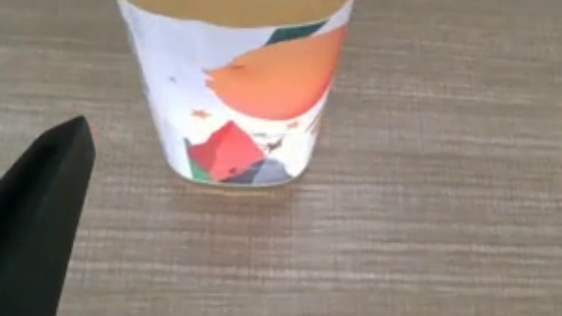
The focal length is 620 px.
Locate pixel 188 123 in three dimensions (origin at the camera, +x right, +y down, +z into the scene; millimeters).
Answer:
(-31, -12, 207)

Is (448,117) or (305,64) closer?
(305,64)

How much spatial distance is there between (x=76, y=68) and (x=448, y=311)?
0.637ft

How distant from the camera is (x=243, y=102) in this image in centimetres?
19.1

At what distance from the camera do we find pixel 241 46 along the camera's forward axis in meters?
0.167

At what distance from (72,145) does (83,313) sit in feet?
0.494

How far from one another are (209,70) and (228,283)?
4.08 inches

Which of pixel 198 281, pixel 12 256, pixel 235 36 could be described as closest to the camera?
pixel 12 256

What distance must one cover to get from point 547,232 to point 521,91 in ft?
0.225

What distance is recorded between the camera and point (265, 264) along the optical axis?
252 mm

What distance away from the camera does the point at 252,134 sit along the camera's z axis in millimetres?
210

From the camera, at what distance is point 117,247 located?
0.251 m

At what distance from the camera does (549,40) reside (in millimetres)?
301

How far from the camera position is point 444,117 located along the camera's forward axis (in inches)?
11.05

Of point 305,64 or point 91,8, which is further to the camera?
point 91,8

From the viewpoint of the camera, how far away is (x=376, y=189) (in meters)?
0.266

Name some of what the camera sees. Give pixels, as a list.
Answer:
- yellow bottle [237,8]

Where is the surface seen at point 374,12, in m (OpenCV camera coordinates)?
(0.046, -0.071, 0.299)
